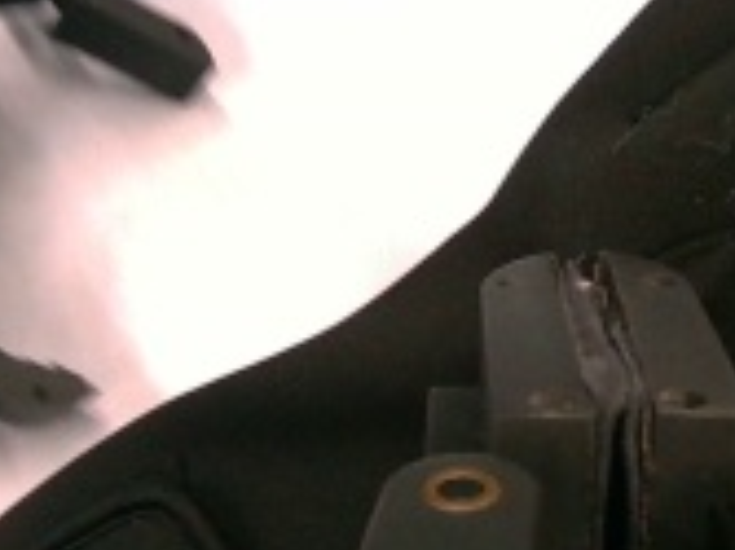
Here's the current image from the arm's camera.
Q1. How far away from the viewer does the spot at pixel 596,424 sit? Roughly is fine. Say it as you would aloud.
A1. Seventy-six millimetres

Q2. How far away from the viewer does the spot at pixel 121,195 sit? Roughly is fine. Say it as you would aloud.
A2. Two hundred sixty-four millimetres

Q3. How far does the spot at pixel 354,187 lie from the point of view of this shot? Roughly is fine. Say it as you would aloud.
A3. Two hundred fifty millimetres

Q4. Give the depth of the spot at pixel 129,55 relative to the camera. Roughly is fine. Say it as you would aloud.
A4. Two hundred sixty-two millimetres

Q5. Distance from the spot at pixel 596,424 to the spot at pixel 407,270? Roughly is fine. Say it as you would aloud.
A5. One hundred sixty millimetres

